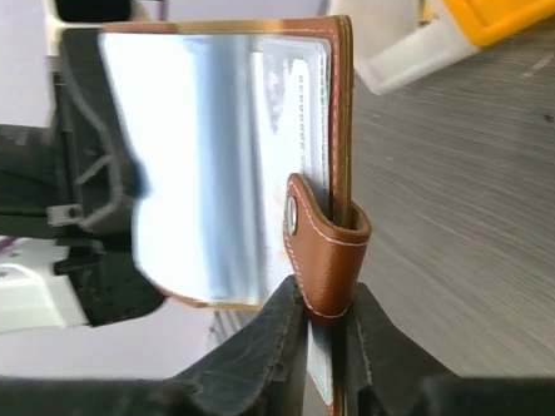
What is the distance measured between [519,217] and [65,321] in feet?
1.03

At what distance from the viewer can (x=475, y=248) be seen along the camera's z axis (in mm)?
320

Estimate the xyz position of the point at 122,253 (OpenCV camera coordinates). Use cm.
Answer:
(-10.2, 3.1, 37.2)

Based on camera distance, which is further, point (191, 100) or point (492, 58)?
point (492, 58)

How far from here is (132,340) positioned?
2.751 ft

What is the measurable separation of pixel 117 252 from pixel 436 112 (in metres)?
0.24

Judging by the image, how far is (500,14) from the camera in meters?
0.28

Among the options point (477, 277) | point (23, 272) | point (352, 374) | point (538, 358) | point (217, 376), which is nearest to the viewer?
point (217, 376)

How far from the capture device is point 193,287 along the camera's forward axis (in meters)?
0.20

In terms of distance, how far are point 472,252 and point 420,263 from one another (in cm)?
5.5

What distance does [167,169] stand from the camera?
19.1 centimetres

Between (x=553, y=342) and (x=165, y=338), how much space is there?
69.1cm

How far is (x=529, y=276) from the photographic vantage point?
10.86 inches

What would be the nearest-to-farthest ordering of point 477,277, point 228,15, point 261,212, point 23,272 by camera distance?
point 261,212 → point 477,277 → point 23,272 → point 228,15

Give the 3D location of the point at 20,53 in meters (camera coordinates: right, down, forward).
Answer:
(-0.301, -0.183, 0.682)

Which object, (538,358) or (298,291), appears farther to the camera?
(538,358)

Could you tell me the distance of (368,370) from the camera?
81 millimetres

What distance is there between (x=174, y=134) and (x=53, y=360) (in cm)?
73.5

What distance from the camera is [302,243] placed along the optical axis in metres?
0.12

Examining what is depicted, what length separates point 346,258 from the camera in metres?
0.11

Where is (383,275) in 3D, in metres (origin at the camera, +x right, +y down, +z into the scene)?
(0.084, 0.052, 0.416)

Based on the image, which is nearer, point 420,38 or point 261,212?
point 261,212

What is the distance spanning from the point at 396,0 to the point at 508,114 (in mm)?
152
